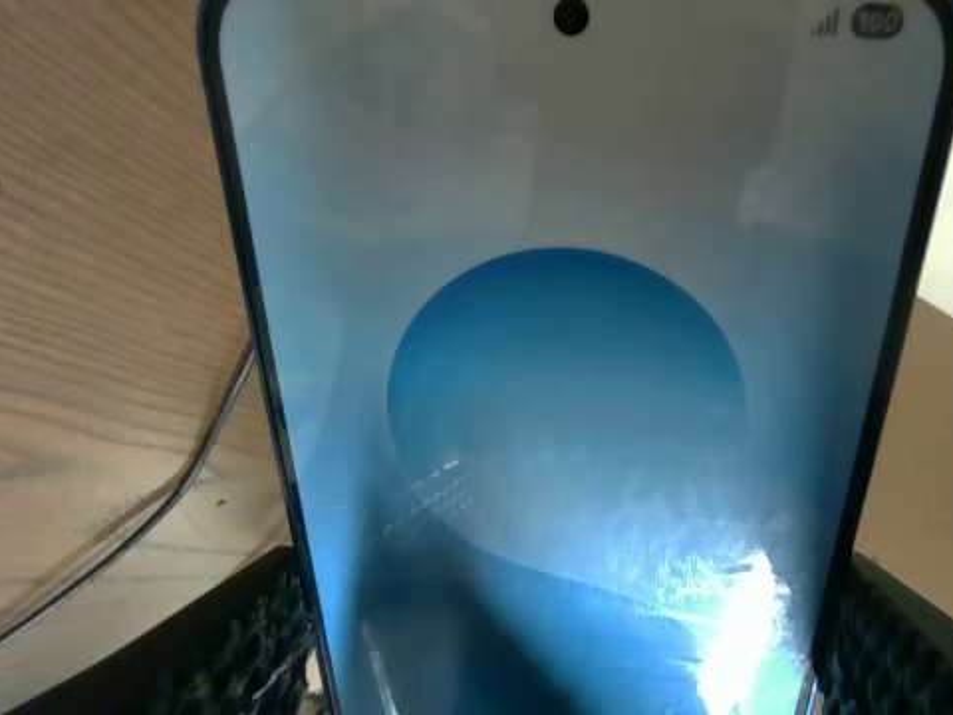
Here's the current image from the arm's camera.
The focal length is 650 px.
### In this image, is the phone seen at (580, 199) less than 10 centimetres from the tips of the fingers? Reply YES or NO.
YES

